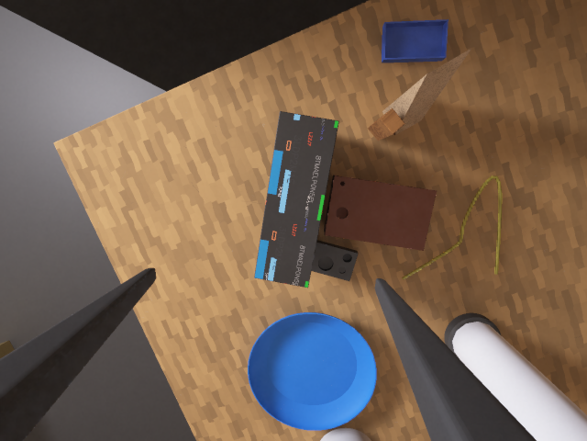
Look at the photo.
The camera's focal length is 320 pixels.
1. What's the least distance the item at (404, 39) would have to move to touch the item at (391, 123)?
87 millimetres
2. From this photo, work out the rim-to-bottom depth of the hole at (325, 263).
9 millimetres
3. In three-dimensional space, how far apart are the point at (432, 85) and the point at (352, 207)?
205 millimetres
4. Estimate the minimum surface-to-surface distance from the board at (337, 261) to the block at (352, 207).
20 millimetres
